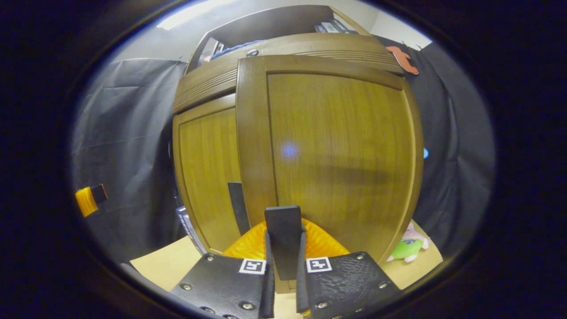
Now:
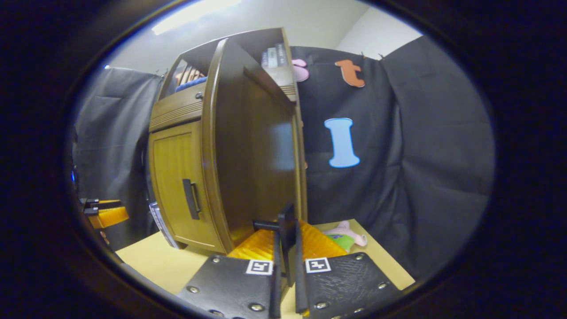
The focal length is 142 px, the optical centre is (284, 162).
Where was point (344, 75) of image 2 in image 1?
[399, 61]
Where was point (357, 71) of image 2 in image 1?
[407, 59]
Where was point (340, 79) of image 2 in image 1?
[396, 61]
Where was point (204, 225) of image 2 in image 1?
hidden
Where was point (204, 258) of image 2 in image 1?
hidden
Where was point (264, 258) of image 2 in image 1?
on the gripper
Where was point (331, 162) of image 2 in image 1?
hidden
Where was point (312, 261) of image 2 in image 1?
on the gripper
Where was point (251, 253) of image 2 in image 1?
on the gripper
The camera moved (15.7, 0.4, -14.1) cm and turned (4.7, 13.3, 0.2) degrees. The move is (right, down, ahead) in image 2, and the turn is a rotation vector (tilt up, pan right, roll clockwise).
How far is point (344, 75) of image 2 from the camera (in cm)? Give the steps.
Match in image 1: (399, 61)
Lens distortion: too large to triangulate
Depth ≈ 74.3 cm
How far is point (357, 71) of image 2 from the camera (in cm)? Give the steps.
Match in image 1: (407, 59)
Lens distortion: too large to triangulate
Depth ≈ 74.0 cm
